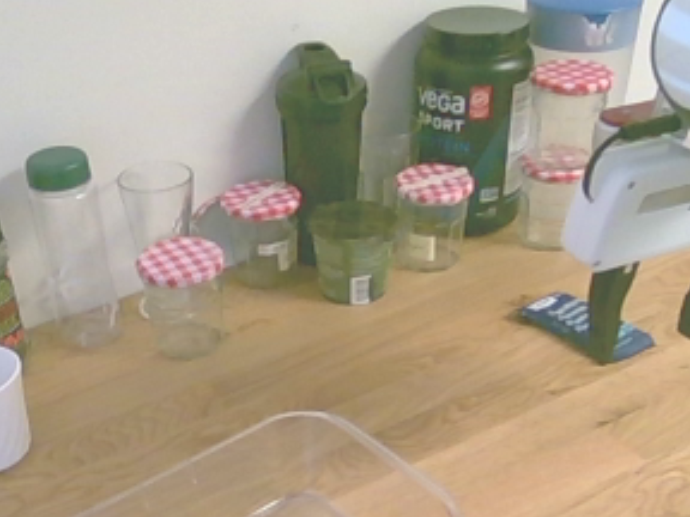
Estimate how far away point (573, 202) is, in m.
0.614
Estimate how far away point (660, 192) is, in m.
0.604
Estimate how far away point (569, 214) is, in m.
0.619
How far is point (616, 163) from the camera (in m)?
0.585
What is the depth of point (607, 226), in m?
0.599
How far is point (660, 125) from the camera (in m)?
0.584
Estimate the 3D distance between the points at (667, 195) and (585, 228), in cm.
5.7
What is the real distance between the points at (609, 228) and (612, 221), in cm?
0.5
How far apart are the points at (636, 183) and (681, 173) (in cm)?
3.7
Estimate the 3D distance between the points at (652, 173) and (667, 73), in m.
0.125
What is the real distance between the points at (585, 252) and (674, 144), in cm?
8.6
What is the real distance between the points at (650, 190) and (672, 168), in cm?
1.8
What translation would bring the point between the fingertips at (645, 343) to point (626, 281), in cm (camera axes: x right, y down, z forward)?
-4.4, -3.9, -7.2
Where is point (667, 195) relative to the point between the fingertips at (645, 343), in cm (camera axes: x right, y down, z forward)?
-3.5, -9.0, -11.6
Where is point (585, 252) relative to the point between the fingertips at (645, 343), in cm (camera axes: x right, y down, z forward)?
-8.6, -5.3, -11.2
